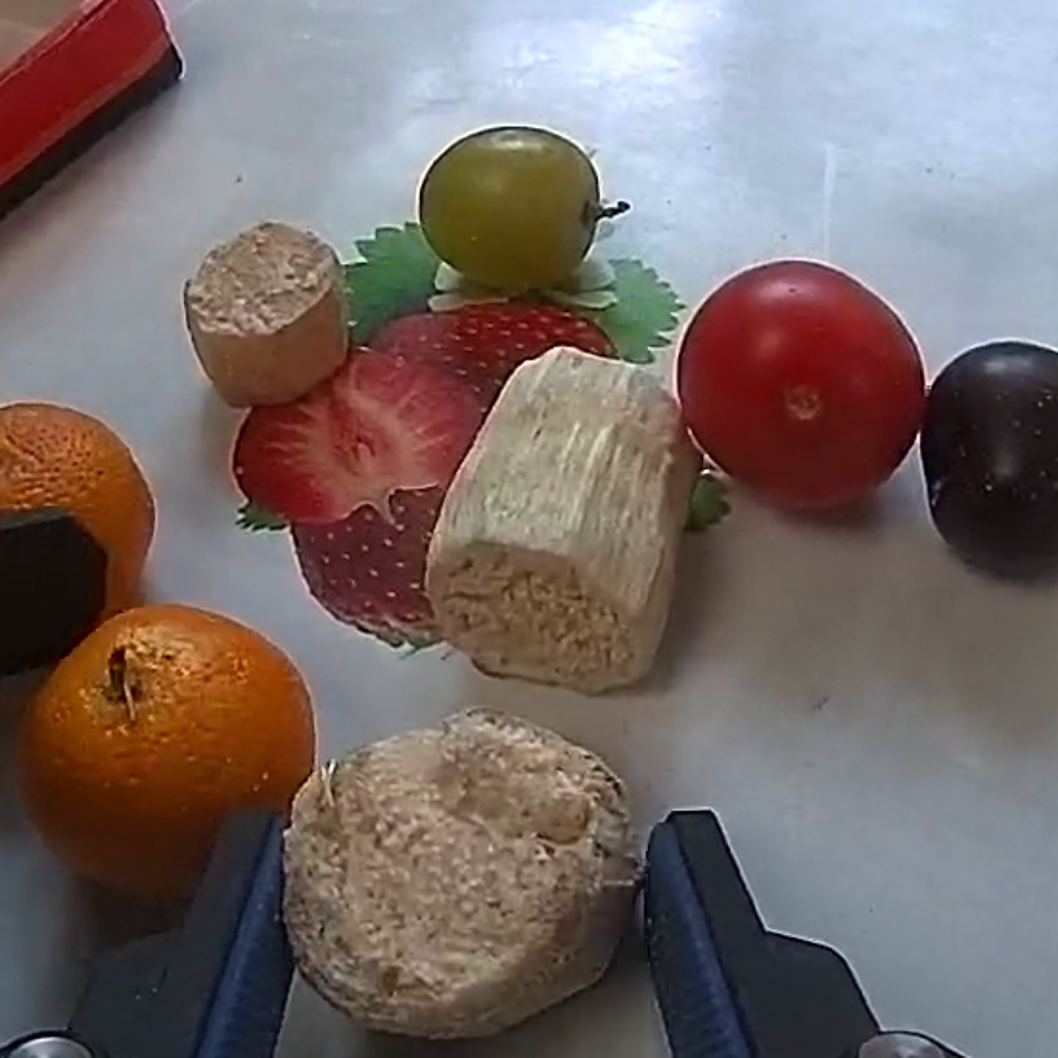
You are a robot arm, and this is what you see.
Prompt: From this photo, how wide is the red tomato located at (800, 372) (cm)? Roughly is fine.
Response: Something like 3 cm.

Prompt: Okay, the dark plum versus the green fruit located at (512, 200): which one's closer to the camera?
Response: The dark plum is closer to the camera.

Prompt: For a two-finger grasp, how wide is the green fruit located at (512, 200) (cm)? Roughly is fine.
Response: I'd say 3 cm.

Prompt: For this image, determine the depth of the orange located at (171, 719). Answer in cm. Roughly is fine.
Response: The depth is 12 cm.

Prompt: In this picture, how far from the camera is the red tomato located at (800, 372) (cm)? Roughly is fine.
Response: Depth: 13 cm.

